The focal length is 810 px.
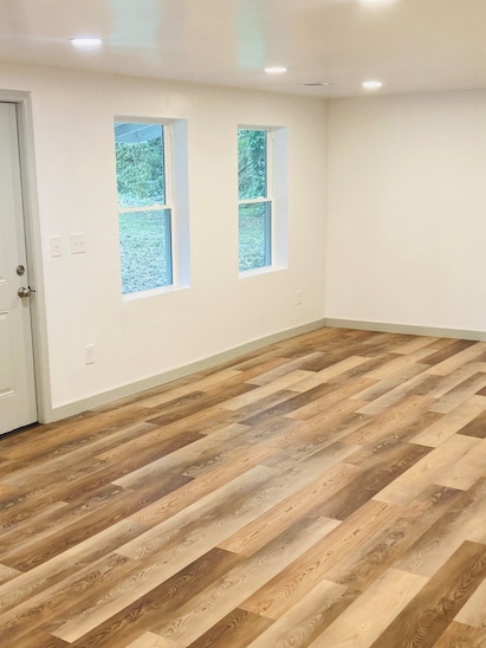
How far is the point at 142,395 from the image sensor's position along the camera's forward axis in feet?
19.7

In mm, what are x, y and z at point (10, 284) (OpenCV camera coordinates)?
(-1470, -250, 5066)

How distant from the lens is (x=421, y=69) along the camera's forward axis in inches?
229

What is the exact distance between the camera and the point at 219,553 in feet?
11.4

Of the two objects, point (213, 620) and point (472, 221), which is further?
point (472, 221)

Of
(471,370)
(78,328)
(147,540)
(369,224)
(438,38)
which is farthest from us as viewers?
(369,224)

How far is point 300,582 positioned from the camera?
324 cm

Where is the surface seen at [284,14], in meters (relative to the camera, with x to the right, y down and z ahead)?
(0.18, -1.33, 3.55)

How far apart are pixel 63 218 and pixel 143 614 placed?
3.04 metres

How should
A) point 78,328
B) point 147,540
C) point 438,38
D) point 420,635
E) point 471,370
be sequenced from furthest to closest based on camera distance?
point 471,370 > point 78,328 > point 438,38 > point 147,540 > point 420,635

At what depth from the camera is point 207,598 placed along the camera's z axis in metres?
3.10

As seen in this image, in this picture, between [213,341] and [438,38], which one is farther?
[213,341]

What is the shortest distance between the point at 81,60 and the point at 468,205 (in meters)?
4.17

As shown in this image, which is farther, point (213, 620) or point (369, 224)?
point (369, 224)

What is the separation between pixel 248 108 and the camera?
7.03 meters

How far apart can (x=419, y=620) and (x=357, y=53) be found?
10.9 ft

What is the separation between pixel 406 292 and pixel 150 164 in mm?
3102

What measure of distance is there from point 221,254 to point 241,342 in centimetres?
86

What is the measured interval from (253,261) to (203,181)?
4.19 feet

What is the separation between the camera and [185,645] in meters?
2.79

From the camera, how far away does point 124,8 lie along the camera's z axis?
130 inches

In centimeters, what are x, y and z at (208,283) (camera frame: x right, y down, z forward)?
(-29, -34, 676)

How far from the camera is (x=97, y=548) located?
139 inches
